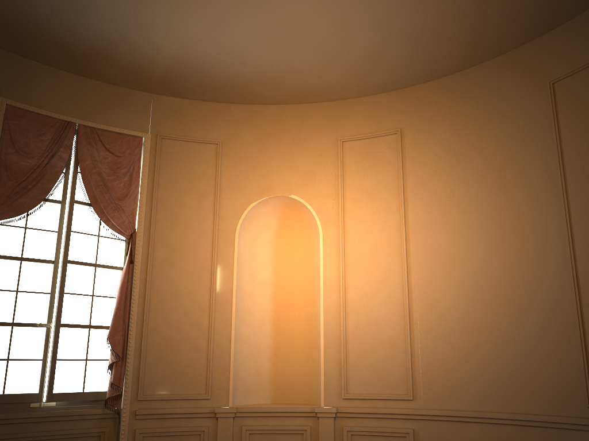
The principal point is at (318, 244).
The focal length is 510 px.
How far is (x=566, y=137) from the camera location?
4.39 metres

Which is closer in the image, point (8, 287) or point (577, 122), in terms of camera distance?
point (577, 122)

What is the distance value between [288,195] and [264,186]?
0.28 meters

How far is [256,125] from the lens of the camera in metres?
5.89

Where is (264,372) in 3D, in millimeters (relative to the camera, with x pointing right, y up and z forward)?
(-595, -1430, 5646)

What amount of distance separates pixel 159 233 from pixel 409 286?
8.73 feet

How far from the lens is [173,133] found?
568 centimetres

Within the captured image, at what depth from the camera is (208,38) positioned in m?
4.75

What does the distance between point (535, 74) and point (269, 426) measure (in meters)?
4.24

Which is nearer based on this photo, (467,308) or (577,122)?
(577,122)

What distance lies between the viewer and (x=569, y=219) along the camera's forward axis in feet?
14.0

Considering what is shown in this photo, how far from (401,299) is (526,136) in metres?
1.93

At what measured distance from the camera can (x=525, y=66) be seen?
481 centimetres

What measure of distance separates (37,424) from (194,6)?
13.2ft

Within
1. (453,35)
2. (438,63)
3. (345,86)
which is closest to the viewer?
(453,35)

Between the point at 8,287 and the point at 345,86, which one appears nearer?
the point at 8,287

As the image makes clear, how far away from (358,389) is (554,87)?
132 inches

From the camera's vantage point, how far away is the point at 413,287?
5095mm

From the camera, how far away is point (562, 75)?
4484 mm

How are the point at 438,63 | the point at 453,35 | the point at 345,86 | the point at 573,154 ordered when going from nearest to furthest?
1. the point at 573,154
2. the point at 453,35
3. the point at 438,63
4. the point at 345,86

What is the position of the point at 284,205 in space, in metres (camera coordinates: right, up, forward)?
(-0.39, 0.44, 5.87)

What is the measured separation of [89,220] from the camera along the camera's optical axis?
5.24 m

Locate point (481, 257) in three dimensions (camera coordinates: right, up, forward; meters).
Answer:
(1.54, -0.13, 4.79)
